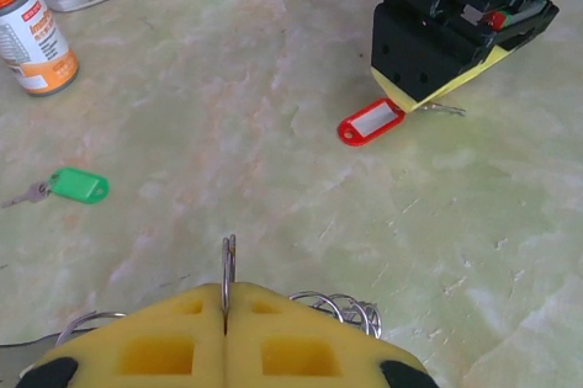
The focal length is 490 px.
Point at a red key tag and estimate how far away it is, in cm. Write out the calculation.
Position in the image: (366, 125)
Edges: (362, 108), (378, 136)
Span in pixels = √((378 − 362)² + (136 − 108)²) = 32 px
True span ≈ 2.2 cm
Distance from the camera = focal length × true span / span in pixels = 490 × 2.2 / 32 = 33.7 cm
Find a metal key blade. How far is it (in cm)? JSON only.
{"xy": [38, 190], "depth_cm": 34.2}
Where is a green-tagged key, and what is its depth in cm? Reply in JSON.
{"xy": [77, 184], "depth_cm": 33.5}
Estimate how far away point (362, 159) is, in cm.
30.4
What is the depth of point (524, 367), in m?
0.212
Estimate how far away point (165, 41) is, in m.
0.432
